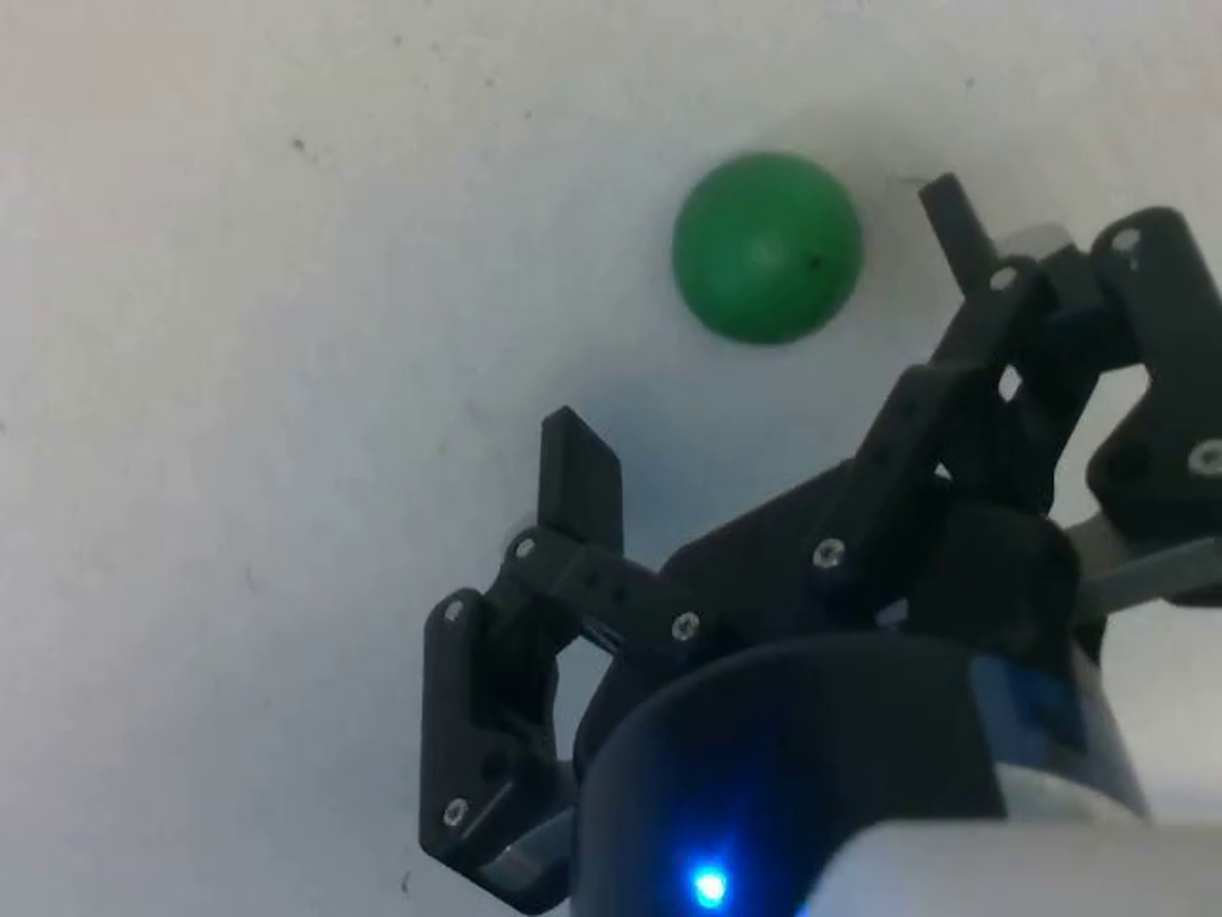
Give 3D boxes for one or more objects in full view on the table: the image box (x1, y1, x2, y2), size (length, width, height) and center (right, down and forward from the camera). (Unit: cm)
1. green ball: [672, 153, 863, 344]; [4.0, 3.7, 4.0]; [3.5, -5.3, 27.1] cm

